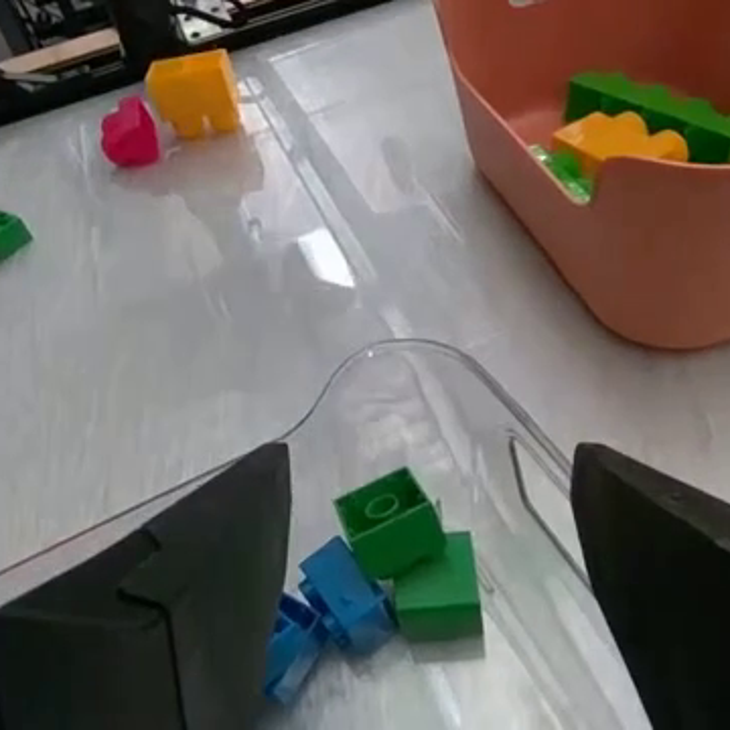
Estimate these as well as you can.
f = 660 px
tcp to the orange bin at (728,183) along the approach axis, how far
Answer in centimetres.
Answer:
14.5 centimetres
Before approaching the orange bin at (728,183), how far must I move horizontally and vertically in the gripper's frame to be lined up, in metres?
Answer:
0.120 metres to the right; 0.035 metres up
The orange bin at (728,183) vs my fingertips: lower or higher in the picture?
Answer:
higher
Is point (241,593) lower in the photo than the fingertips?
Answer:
yes
